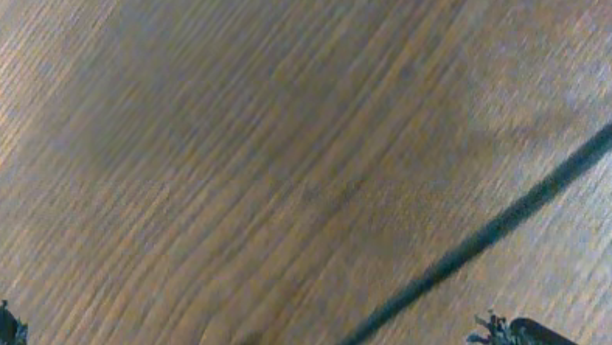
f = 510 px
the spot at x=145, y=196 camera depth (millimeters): 155
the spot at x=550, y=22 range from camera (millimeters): 147
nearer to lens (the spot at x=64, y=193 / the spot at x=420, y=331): spot at x=420, y=331
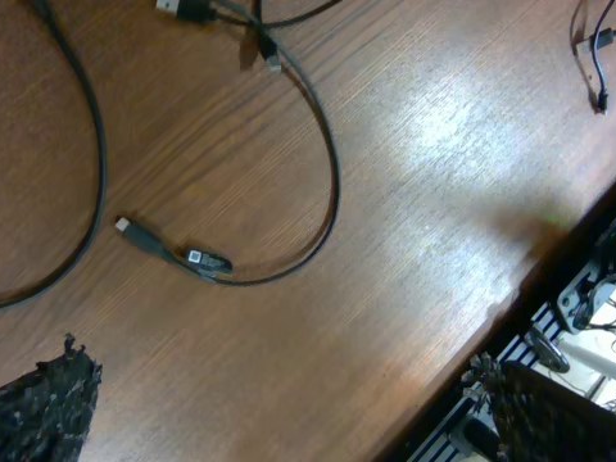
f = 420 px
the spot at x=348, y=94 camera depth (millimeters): 308
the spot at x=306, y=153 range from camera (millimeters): 305
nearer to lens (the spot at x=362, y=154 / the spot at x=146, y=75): spot at x=146, y=75
